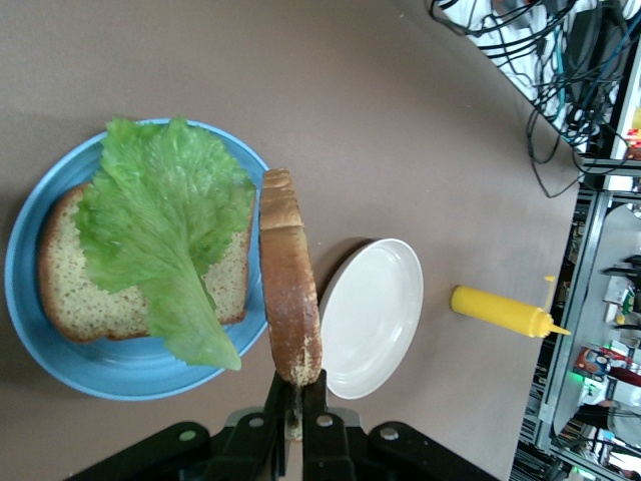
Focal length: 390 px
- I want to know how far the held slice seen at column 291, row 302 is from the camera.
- 0.126 m
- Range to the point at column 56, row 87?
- 0.230 m
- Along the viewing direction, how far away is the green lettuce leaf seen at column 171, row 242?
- 0.244 m
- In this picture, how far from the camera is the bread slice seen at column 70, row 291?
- 0.235 m
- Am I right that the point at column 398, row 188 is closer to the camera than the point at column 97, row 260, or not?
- no
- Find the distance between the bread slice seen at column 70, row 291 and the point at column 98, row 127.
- 0.106 m
